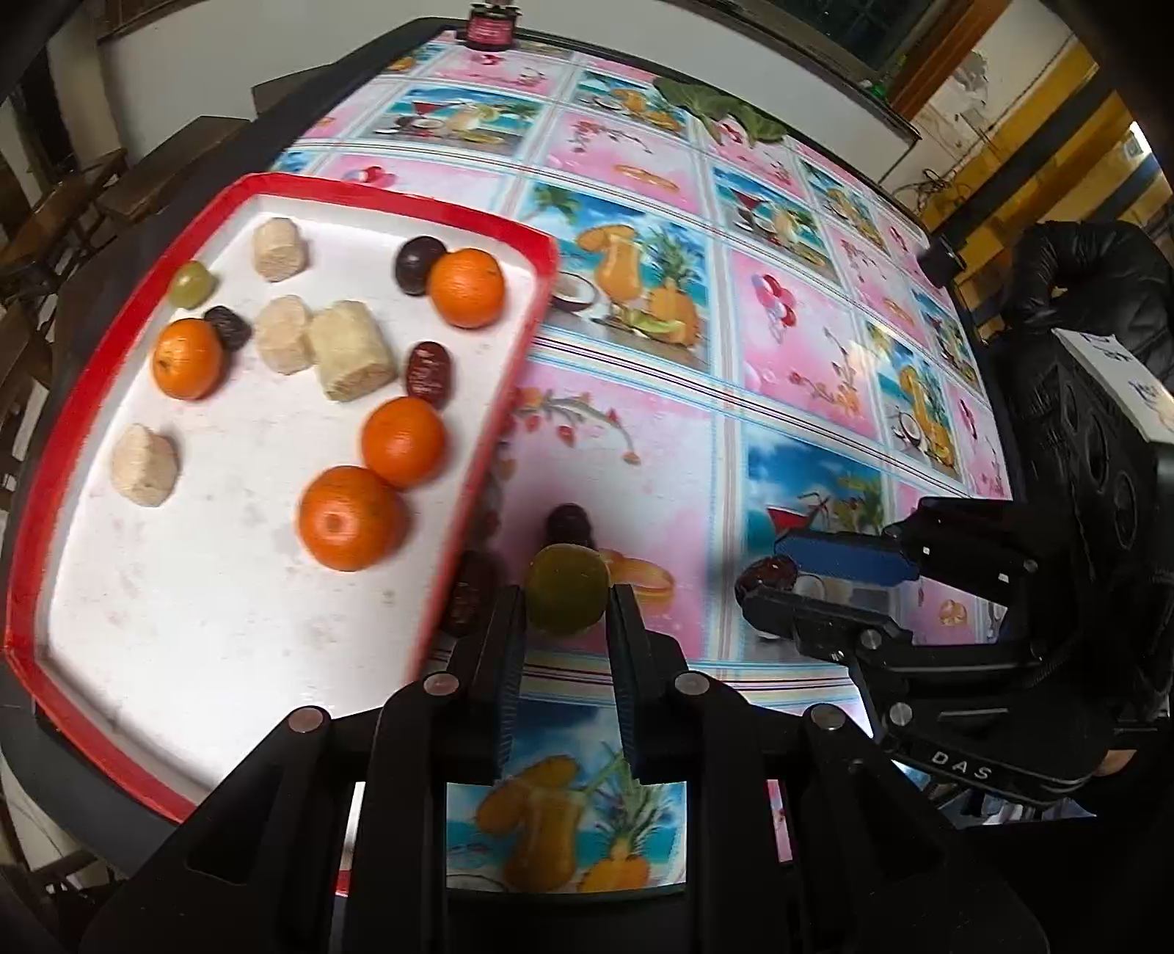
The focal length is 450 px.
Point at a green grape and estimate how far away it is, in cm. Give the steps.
Location: (569, 581)
Edges: (567, 544), (567, 635)
Span in pixels = 635 - 544 = 91 px
Actual span ≈ 2.5 cm
Distance = focal length * actual span / span in pixels = 450 * 2.5 / 91 = 12.4 cm
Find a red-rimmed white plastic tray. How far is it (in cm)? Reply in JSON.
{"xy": [263, 634], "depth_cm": 13.9}
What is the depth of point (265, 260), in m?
0.17
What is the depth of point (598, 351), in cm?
22.3
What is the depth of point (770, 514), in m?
0.22
